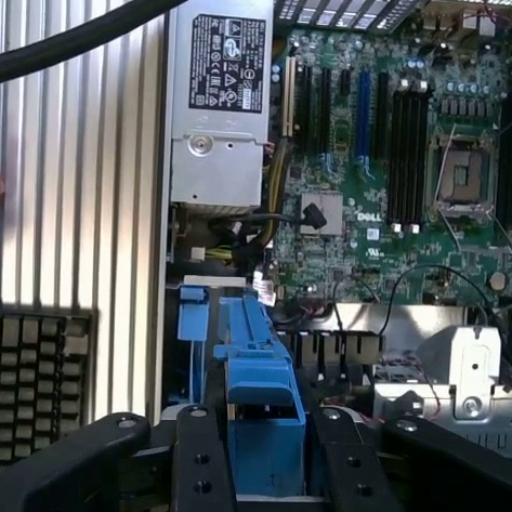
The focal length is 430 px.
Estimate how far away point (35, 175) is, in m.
0.449
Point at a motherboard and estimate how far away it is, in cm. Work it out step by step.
Position in the image: (409, 140)
Edges: (400, 274), (409, 35)
Size in the image = √((409 - 400)² + (274 - 35)²) = 239 px
True size ≈ 25.7 cm
Depth = focal length · true size / size in the image = 430 · 25.7 / 239 = 46.2 cm
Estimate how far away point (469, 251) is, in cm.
47.1
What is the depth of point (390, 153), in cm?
45.6
